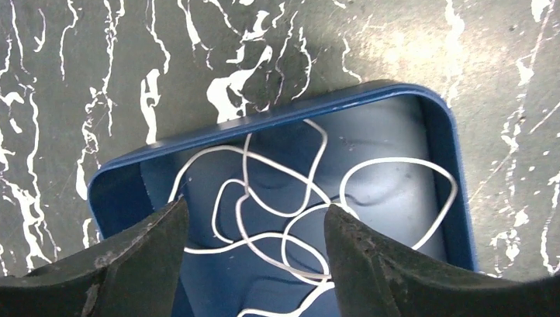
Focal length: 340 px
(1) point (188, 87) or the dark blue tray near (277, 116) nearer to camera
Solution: The nearer one is the dark blue tray near (277, 116).
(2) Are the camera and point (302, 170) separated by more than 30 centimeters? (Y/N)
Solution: N
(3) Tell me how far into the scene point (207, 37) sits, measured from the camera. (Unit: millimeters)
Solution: Looks like 201 millimeters.
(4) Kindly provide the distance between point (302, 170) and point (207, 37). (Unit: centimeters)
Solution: Looks like 9.9 centimeters.
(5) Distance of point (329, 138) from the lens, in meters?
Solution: That's 0.203 meters.
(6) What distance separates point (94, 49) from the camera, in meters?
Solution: 0.211 meters, roughly.
